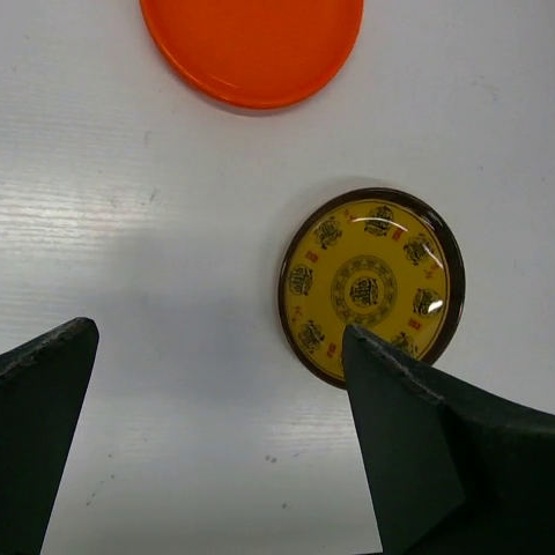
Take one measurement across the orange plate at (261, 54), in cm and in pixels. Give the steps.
Real size ≈ 12.8 cm
Edge pixels: (163, 54), (348, 54)
Apparent size = 348 - 163 = 185 px
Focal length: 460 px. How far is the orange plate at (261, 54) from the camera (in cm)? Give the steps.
Distance from the camera = focal length * real size / apparent size = 460 * 12.8 / 185 = 31.8 cm
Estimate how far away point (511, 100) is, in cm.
36.2
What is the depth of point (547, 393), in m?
0.39
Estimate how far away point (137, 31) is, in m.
0.30
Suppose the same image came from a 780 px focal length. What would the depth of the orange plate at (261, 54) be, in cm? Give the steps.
Distance from the camera = focal length * real size / apparent size = 780 * 12.8 / 185 = 54.0 cm
